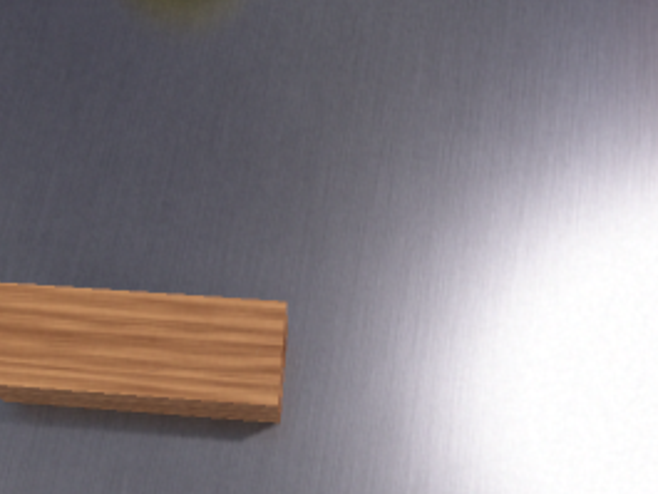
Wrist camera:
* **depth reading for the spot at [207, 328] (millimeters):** 206
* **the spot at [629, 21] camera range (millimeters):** 261
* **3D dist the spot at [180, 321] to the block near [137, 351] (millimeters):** 12
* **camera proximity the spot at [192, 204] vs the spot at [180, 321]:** spot at [180, 321]
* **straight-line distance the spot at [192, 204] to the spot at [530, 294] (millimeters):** 88
